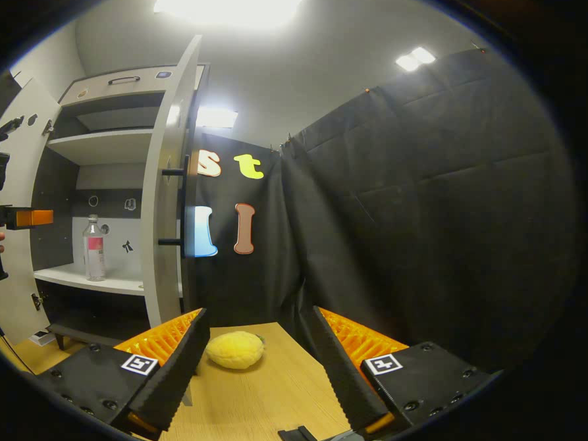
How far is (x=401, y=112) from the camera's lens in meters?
0.717

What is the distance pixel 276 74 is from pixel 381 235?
140.4cm

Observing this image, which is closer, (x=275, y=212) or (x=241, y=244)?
(x=241, y=244)

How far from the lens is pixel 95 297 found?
0.452m

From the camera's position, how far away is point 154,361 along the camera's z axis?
0.184ft

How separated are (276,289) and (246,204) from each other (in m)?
0.563

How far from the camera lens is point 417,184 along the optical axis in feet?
2.292

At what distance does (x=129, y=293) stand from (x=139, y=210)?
0.401 meters

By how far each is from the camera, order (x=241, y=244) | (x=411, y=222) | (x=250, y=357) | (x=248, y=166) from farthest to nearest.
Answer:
1. (x=248, y=166)
2. (x=241, y=244)
3. (x=411, y=222)
4. (x=250, y=357)

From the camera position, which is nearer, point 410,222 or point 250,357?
point 250,357

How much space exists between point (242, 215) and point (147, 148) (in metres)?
0.617

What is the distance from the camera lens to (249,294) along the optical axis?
1007 mm

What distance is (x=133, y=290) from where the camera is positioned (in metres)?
0.362

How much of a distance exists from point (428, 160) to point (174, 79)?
2.707ft

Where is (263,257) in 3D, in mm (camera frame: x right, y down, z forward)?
(-165, 226, 1106)

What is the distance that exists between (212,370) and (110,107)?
106.3 cm

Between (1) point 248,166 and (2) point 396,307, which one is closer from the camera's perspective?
(2) point 396,307

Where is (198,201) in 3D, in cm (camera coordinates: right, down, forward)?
(-44.3, -10.5, 89.6)

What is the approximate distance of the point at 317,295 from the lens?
103.0 cm

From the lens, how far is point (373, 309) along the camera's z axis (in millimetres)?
799

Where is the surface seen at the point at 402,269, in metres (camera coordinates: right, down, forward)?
(0.440, 0.214, 0.730)

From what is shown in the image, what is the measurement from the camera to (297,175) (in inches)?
48.75

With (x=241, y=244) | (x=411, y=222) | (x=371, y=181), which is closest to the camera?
(x=411, y=222)
